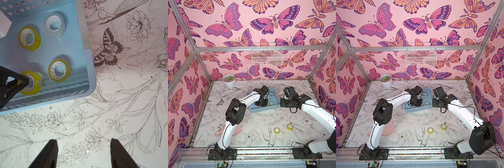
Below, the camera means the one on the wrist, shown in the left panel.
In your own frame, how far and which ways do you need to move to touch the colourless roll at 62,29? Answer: 50 mm to the left, 79 mm up and 210 mm forward to reach the colourless roll at 62,29.
